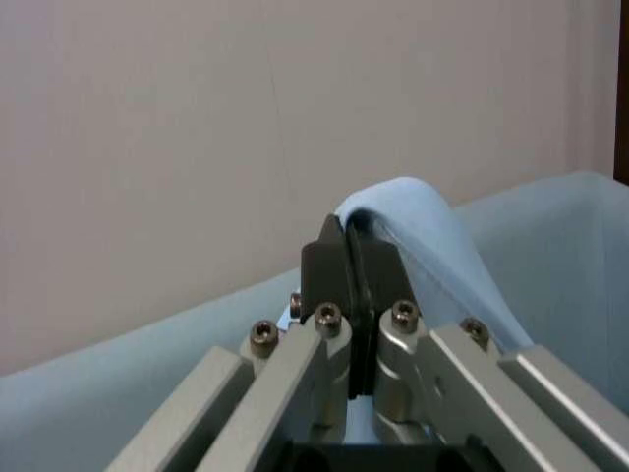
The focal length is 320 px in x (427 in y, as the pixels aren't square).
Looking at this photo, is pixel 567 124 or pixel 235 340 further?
pixel 567 124

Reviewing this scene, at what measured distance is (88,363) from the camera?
55.0cm

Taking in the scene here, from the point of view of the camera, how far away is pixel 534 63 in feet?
2.440

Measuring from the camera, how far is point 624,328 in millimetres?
668

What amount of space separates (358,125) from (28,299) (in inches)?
27.82

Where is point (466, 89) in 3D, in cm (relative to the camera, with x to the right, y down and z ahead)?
(35.2, -25.2, 72.1)

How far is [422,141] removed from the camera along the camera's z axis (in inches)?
28.39

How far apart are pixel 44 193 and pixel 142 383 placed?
0.326 metres

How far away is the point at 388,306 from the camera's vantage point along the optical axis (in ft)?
0.338

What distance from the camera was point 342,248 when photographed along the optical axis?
5.13 inches

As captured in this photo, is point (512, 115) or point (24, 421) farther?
point (512, 115)

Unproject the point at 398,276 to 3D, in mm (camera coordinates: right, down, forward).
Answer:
(32, 11, 116)

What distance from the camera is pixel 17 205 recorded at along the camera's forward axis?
0.580 meters

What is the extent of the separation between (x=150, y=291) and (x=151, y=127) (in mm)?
249

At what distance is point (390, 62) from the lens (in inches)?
26.48

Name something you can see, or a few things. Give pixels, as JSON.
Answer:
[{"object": "cloth", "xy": [424, 216]}]

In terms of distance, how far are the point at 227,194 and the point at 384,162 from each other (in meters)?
0.346
